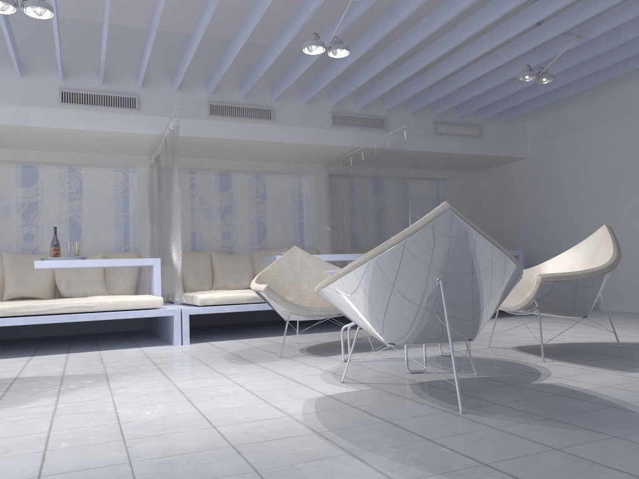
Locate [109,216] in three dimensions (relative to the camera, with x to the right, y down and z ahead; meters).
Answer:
(-2.44, -0.26, 6.42)

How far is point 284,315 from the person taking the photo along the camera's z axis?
379cm

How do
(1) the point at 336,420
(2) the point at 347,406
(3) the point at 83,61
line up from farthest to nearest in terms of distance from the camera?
1. (3) the point at 83,61
2. (2) the point at 347,406
3. (1) the point at 336,420

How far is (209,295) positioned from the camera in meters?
4.60

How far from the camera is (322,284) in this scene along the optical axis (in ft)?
7.61

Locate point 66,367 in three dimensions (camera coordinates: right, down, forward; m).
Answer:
(-1.60, 0.81, 3.51)

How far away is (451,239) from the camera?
2.05 meters

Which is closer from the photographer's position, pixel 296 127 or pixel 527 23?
pixel 527 23

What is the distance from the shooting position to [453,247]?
2.07 metres

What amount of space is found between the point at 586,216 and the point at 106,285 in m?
5.58

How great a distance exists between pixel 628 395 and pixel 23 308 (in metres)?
3.89

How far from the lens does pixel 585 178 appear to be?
6590 millimetres

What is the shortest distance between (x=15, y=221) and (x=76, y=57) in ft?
6.51

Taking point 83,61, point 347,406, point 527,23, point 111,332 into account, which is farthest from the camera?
point 111,332

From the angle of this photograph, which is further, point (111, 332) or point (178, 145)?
point (111, 332)

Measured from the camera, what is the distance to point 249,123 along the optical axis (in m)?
5.92

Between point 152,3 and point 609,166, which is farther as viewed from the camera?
point 609,166

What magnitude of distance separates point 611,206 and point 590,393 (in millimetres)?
4783

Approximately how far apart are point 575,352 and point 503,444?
1.96m

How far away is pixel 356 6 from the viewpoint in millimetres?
4172

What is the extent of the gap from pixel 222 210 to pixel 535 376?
5.01m

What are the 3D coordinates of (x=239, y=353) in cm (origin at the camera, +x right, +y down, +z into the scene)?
(-56, 79, 384)

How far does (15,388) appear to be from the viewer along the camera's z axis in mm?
2796
